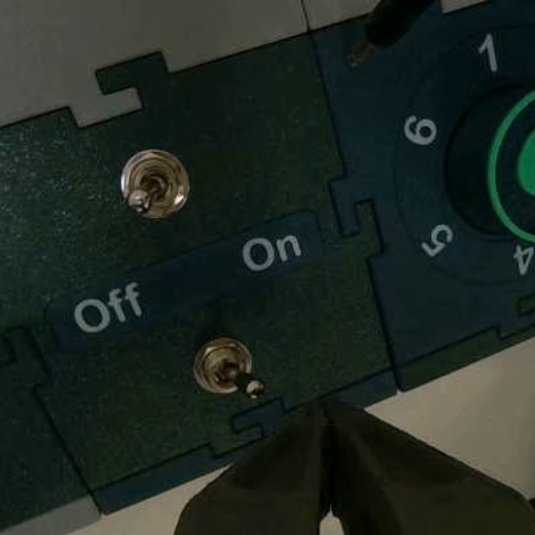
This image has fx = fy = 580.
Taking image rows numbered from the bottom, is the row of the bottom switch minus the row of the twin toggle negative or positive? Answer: negative
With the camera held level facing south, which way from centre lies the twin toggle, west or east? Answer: east
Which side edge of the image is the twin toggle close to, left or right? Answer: left
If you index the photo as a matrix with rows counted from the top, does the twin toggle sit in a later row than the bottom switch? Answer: no
